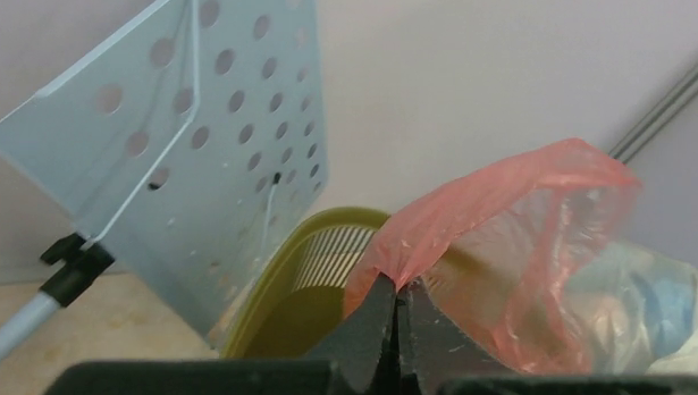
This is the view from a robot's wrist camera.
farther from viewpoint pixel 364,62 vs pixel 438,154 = pixel 438,154
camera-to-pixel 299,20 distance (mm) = 428
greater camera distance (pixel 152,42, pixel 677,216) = pixel 677,216
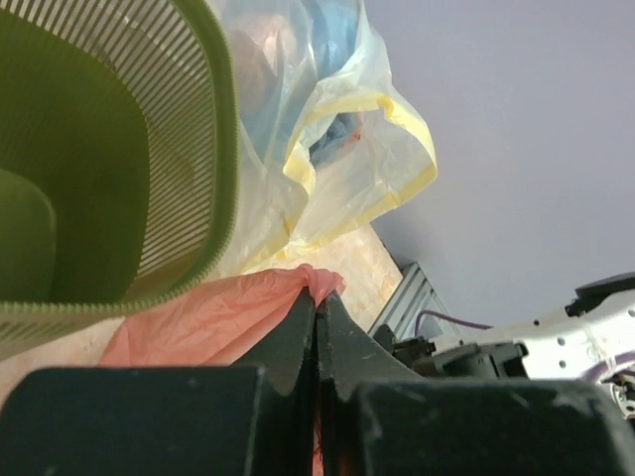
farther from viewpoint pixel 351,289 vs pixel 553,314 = pixel 351,289
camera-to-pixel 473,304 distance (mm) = 942
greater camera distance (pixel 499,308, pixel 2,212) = pixel 499,308
